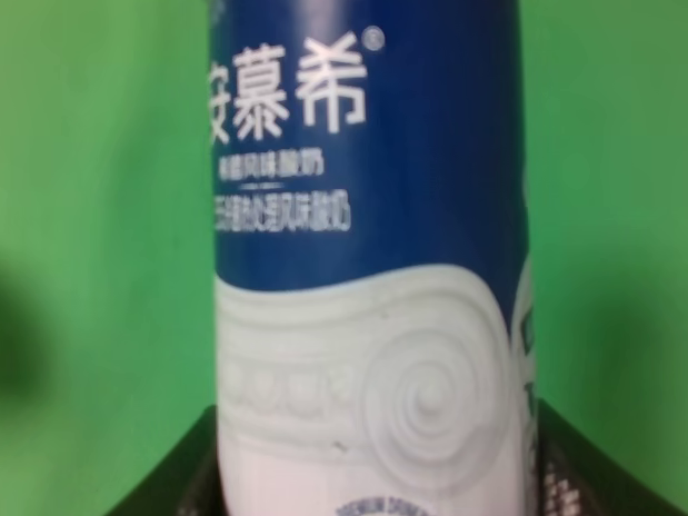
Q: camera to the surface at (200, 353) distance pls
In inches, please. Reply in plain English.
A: 11.1 inches from the camera.
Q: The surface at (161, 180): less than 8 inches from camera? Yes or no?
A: No.
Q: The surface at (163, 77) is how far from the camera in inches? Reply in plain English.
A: The surface at (163, 77) sits about 12.0 inches away.
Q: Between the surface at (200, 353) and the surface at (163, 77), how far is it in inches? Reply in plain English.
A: I get 4.9 inches.
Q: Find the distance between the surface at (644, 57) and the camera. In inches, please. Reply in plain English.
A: 12.2 inches.
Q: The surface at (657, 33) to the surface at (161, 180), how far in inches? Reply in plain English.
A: 9.2 inches
